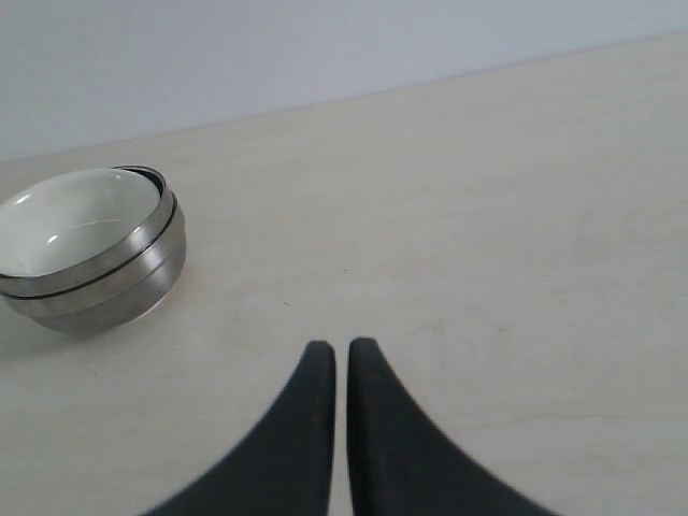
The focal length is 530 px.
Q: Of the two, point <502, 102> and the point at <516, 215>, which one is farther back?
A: Point <502, 102>
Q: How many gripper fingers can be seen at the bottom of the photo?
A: Two
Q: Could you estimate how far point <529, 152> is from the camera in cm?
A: 48.1 centimetres
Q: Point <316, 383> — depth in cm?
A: 9.4 centimetres
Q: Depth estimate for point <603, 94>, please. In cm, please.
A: 53.4 centimetres
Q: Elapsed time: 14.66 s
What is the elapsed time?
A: 14.66 s
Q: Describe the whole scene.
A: Two silver bowls are stacked one inside the other at the left side of a pale wood-look surface, and the top one is white inside. The rest of the surface is empty. Two dark gripper fingers reach in from the bottom of the photo.
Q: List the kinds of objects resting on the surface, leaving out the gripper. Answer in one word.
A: Bowls
